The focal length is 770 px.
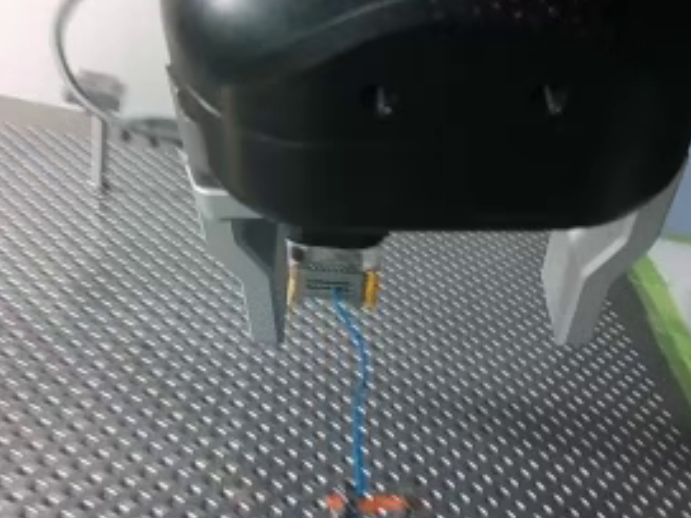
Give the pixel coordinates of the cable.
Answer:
(362, 392)

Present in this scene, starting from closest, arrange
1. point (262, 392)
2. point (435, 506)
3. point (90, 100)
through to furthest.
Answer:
point (435, 506)
point (262, 392)
point (90, 100)

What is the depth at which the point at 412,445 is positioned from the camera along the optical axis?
551 mm

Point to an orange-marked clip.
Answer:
[367, 504]

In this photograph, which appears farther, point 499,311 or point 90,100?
point 499,311

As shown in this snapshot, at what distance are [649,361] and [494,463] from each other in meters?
0.237

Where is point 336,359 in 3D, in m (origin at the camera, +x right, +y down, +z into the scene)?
(-0.007, 0.080, 0.612)

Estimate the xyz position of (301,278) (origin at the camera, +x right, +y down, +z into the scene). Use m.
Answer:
(-0.028, 0.012, 0.491)

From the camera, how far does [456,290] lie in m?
0.738

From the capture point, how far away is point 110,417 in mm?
512

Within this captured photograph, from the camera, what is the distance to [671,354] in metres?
0.727

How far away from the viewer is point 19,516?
0.438 m

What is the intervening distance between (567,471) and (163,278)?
0.359m

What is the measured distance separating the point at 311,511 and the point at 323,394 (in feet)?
0.359

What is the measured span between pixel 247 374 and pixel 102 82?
28.4cm

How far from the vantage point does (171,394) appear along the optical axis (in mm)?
542

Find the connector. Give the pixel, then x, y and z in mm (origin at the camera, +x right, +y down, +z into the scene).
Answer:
(326,285), at (-12, 17, 495)

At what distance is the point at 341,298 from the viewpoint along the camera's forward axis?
1.633 feet

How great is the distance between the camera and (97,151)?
728mm

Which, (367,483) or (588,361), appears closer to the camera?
(367,483)
